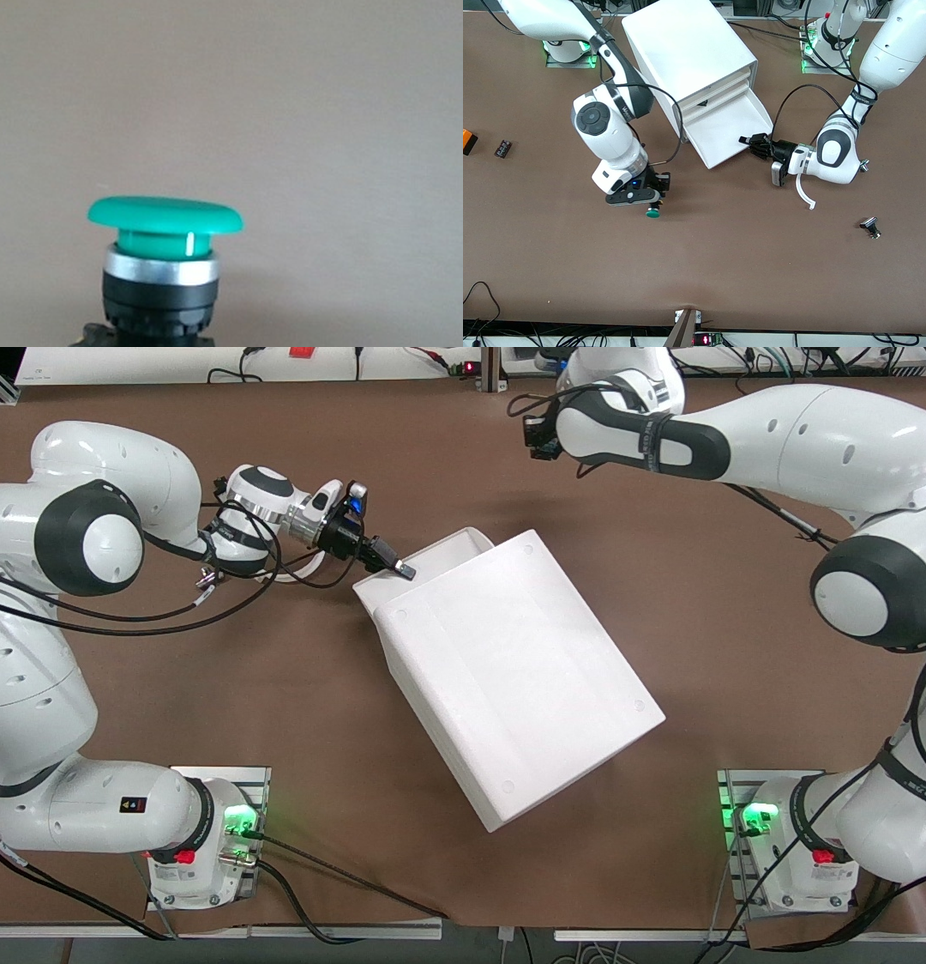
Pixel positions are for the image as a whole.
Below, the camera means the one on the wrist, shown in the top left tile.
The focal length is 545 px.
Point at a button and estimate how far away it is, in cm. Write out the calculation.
Location: (165, 217)
Edge pixels: (99, 224), (236, 233)
Size in pixels = √((236 − 99)² + (233 − 224)²) = 137 px
Real size ≈ 3.4 cm
Depth = focal length × real size ÷ size in pixels = 545 × 3.4 ÷ 137 = 13.5 cm
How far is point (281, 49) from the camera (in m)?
0.33
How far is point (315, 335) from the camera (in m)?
0.32
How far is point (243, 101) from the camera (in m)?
0.34
